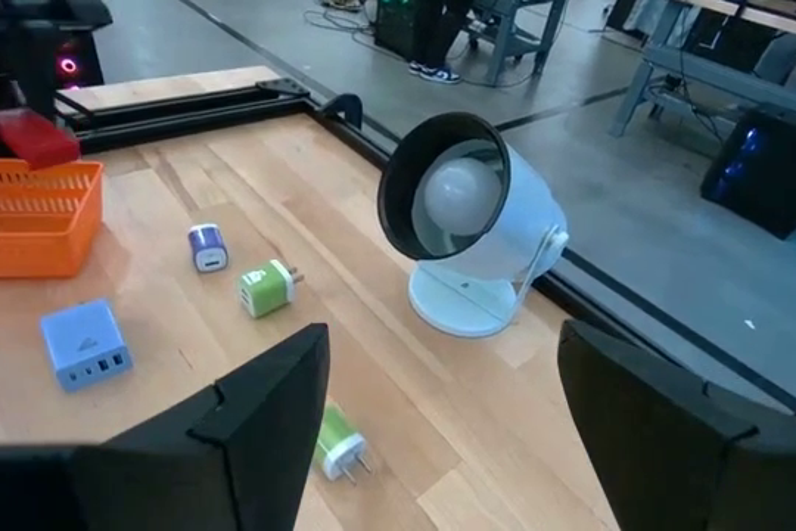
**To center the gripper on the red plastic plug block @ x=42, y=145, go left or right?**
Left.

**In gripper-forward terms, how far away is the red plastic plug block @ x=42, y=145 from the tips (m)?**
0.261 m.

